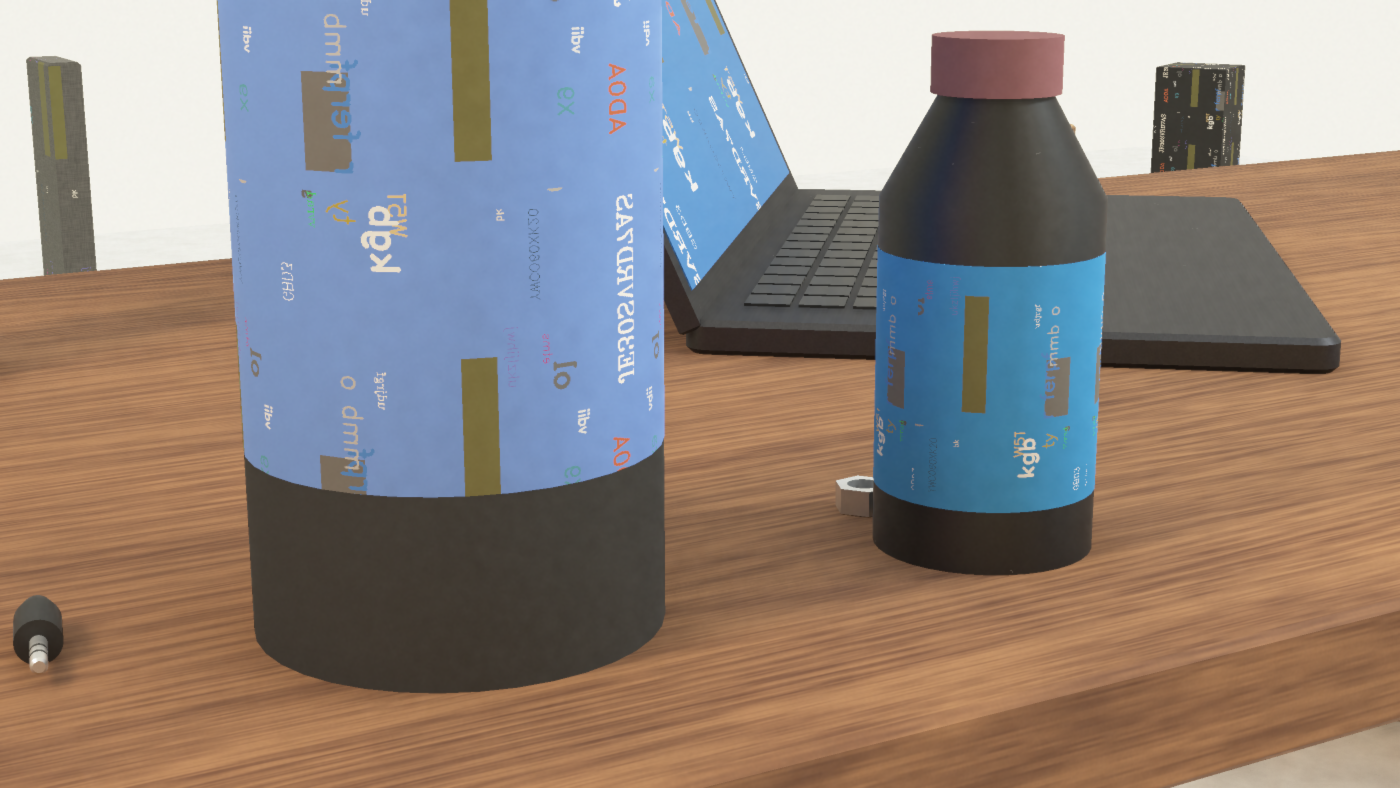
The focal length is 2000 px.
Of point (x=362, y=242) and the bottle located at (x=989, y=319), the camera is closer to point (x=362, y=242).
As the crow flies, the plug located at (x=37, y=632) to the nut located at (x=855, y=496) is 0.199 m.
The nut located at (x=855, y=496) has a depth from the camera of 0.500 m.
